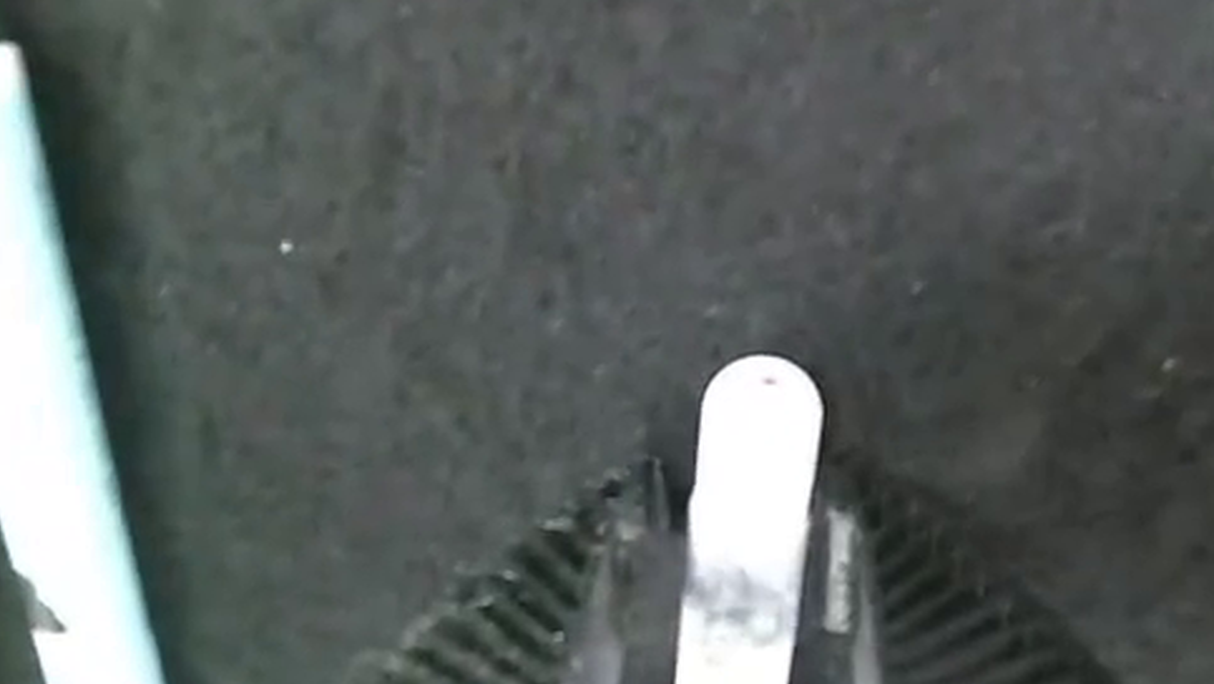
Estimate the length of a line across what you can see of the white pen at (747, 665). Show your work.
Physical size: about 1.2 cm
Edge pixels: (678, 656), (790, 671)
Apparent size = sqrt((790 - 678)^2 + (671 - 656)^2) = 113 px
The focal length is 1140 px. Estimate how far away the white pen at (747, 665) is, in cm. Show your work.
Depth = focal length * physical size / apparent size = 1140 * 1.2 / 113 = 12.1 cm
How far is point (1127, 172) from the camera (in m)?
0.10
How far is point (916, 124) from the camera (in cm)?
9.5
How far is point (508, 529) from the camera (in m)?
0.12
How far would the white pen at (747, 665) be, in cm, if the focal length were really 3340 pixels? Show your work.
Depth = focal length * physical size / apparent size = 3340 * 1.2 / 113 = 35.5 cm
